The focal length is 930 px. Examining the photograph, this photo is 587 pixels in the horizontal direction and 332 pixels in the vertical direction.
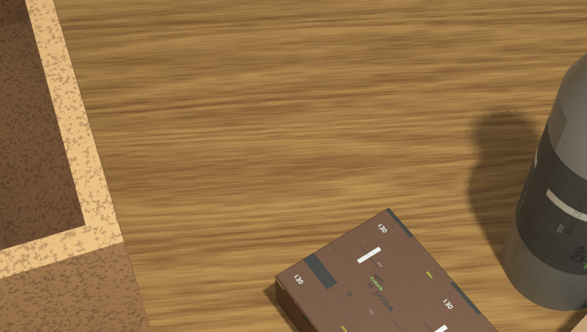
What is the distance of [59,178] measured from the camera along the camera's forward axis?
537mm

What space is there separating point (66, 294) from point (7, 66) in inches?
11.51

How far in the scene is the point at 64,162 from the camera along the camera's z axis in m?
0.543

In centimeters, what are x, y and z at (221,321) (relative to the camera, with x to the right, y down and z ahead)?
(-3.8, 8.2, 48.8)

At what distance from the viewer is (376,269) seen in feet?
1.549

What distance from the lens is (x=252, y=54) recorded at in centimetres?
59.5

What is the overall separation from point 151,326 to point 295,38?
217 mm

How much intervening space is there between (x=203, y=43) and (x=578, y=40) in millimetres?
242

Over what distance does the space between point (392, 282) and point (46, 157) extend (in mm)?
219

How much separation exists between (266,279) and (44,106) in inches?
7.09

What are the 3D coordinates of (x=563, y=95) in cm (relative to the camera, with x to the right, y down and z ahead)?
(11.4, -3.0, 39.3)

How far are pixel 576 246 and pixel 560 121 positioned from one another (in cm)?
7.3

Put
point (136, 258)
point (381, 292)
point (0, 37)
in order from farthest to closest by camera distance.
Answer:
point (0, 37) → point (136, 258) → point (381, 292)

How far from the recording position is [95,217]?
325 mm

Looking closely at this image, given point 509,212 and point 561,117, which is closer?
point 561,117

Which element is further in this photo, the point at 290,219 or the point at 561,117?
the point at 290,219

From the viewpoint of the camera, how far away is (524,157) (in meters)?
0.548

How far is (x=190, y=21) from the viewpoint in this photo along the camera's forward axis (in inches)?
24.08

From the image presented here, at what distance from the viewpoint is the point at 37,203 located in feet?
1.728

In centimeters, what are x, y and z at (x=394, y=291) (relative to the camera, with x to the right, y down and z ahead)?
(5.0, 6.3, 46.5)

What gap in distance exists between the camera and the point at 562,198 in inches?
16.50

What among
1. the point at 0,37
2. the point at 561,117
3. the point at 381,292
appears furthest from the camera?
the point at 0,37

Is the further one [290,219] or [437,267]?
[290,219]
